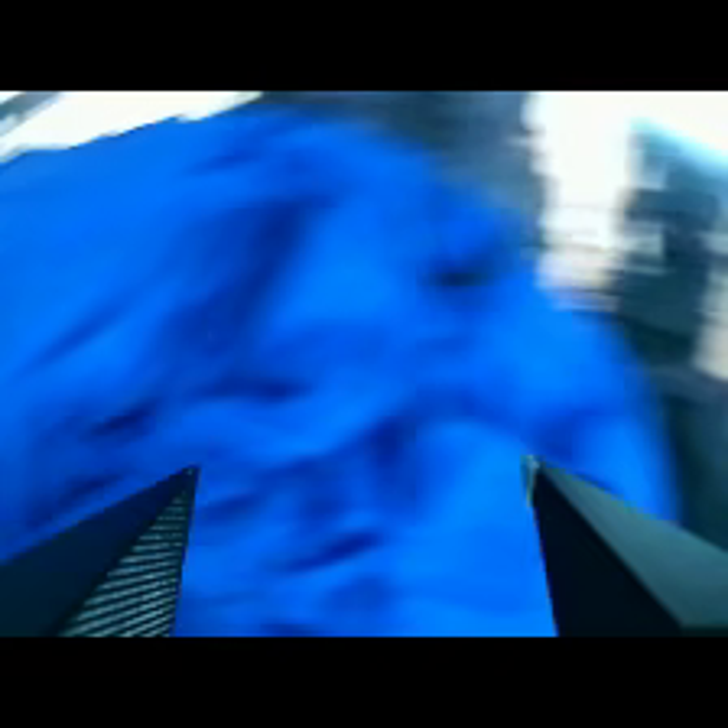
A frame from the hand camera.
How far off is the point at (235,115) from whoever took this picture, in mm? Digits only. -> 322
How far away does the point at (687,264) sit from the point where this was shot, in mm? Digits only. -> 335
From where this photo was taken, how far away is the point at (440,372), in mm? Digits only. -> 336
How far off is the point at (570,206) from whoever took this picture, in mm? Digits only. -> 330
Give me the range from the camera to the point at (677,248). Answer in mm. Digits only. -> 334
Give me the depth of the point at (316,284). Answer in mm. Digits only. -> 331
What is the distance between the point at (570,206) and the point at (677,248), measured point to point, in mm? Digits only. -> 50
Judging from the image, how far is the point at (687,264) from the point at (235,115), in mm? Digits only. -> 202
